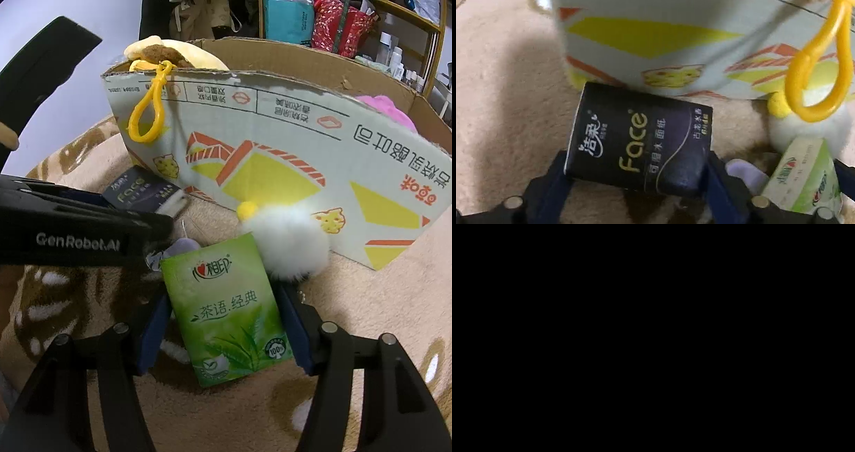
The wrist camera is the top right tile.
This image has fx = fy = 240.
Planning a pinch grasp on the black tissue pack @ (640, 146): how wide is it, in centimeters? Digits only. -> 4.2
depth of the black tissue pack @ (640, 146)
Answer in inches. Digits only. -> 3.9
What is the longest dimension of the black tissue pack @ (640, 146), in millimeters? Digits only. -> 61
